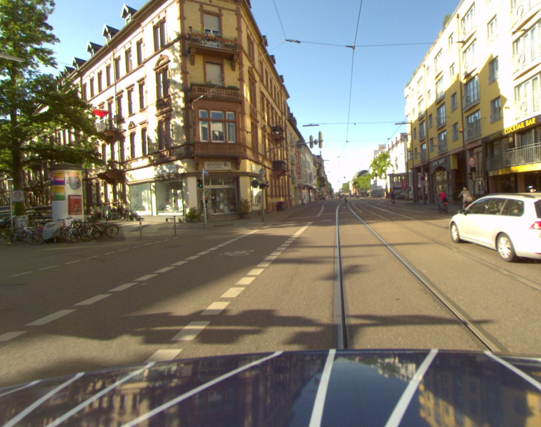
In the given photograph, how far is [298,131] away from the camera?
52.4 meters

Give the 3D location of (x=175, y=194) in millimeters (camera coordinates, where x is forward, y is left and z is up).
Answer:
(26705, 7362, 1600)

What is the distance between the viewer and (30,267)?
35.8ft

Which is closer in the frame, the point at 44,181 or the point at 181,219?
the point at 181,219

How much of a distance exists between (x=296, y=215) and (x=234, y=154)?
9.31 m

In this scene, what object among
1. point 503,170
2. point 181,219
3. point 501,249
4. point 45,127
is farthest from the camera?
point 45,127

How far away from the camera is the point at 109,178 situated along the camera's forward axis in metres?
33.1

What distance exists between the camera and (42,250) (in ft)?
51.4

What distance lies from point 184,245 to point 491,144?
21.0 m

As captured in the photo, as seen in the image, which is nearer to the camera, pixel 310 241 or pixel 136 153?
pixel 310 241

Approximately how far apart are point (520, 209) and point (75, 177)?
22.6m

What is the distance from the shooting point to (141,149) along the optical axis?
27.6 m

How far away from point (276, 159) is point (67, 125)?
712 inches

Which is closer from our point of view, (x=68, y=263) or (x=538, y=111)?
(x=68, y=263)

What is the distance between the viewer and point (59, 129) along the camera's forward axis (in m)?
22.4

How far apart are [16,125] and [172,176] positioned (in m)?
9.27

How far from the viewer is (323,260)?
777 cm

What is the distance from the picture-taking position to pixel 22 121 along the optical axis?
24.8m

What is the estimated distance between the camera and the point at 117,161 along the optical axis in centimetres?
3108

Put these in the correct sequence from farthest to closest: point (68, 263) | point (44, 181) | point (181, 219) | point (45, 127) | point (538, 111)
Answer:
point (44, 181) > point (45, 127) > point (181, 219) > point (538, 111) > point (68, 263)

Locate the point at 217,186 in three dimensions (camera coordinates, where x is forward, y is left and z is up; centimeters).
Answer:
(2408, 374, 207)

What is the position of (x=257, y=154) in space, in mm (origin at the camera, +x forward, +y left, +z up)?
(26131, 879, 5031)

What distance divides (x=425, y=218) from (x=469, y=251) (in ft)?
35.4
